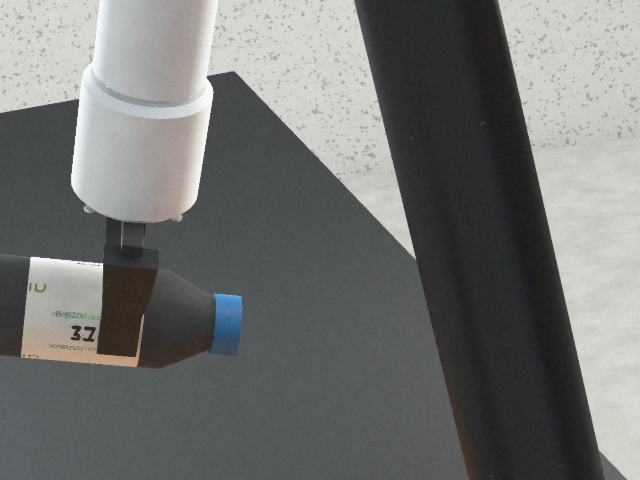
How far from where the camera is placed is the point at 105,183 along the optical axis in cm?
73.9

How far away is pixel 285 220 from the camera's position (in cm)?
152.8

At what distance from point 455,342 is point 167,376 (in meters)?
0.649

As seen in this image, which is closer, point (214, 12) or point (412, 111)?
point (412, 111)

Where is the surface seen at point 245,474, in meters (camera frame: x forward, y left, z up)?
(1.036, 0.047, -0.147)

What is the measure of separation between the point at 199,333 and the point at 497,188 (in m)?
0.276

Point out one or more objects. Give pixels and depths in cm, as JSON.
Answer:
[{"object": "bottle", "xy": [71, 308], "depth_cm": 78.5}]

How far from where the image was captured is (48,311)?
783 mm

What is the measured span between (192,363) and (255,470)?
199 mm

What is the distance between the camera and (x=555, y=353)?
1.895 feet

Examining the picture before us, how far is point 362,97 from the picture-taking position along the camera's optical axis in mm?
3980

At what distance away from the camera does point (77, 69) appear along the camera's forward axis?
391.3cm

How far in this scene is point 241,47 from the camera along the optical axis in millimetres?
3923

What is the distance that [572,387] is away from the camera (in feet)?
1.913

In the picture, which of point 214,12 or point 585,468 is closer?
point 585,468

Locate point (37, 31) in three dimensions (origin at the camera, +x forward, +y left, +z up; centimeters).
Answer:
(387.9, 66.5, 49.1)

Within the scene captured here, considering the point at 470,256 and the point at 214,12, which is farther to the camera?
the point at 214,12
